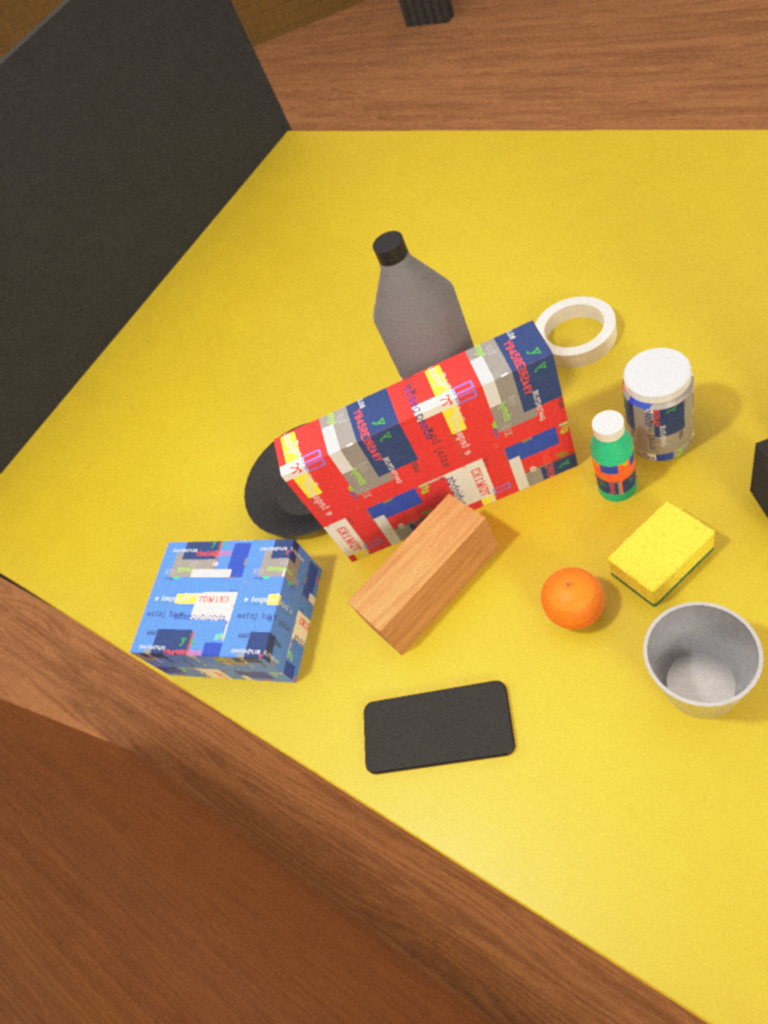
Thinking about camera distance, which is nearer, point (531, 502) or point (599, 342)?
point (531, 502)

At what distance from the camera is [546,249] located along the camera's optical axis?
3.419 ft

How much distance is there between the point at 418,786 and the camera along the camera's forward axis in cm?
70.2

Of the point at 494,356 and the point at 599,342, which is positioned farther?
the point at 599,342

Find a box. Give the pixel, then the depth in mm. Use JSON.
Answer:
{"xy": [230, 610], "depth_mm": 795}

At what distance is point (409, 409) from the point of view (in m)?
0.706

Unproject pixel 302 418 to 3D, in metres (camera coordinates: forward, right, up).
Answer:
(1.034, -0.119, 0.136)

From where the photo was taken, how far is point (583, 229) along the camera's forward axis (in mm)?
1037

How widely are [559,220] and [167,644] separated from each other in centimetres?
81.9

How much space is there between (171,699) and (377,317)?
4.265ft

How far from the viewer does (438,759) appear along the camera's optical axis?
701mm

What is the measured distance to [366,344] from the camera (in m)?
1.070

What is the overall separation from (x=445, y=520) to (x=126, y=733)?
1.281m

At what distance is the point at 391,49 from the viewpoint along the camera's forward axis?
309.5 centimetres

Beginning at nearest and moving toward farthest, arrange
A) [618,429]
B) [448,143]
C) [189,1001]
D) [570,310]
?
[189,1001], [618,429], [570,310], [448,143]

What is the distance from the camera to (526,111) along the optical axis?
2.497 meters

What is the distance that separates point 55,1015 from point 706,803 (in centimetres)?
51.8

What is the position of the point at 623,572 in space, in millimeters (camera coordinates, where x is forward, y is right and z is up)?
(710, 239, -60)
